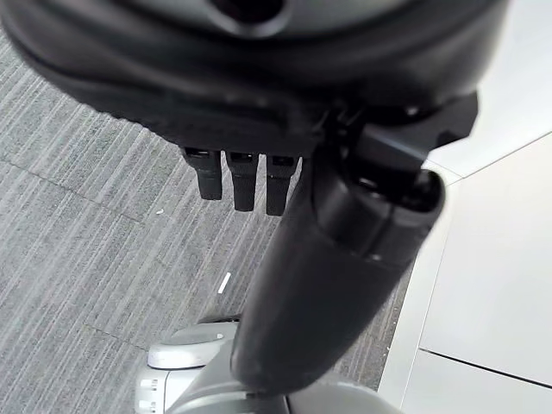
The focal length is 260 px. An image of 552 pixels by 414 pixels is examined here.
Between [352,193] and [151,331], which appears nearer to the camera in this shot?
[352,193]

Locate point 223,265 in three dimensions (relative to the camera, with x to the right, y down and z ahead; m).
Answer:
(-0.156, 0.117, 0.637)

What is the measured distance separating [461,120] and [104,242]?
722mm

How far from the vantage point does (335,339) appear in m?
0.077

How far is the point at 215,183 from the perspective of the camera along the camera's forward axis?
0.129m

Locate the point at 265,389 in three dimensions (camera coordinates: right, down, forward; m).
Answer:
(-0.009, 0.066, 0.100)

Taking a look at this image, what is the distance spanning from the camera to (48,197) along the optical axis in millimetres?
606

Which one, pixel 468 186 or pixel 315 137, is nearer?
pixel 315 137

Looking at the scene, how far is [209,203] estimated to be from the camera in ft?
2.172

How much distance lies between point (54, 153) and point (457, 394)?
958 mm

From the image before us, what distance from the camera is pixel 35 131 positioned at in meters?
0.629

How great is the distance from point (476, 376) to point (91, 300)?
0.747 m

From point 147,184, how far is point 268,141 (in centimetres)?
67.6

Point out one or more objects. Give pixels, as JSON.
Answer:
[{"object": "grey floor", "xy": [78, 216]}]

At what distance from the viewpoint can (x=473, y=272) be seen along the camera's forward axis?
50.2cm

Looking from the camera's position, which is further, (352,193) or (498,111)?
(498,111)

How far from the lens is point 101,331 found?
57.2 centimetres

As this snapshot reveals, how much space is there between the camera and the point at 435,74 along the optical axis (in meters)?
0.051
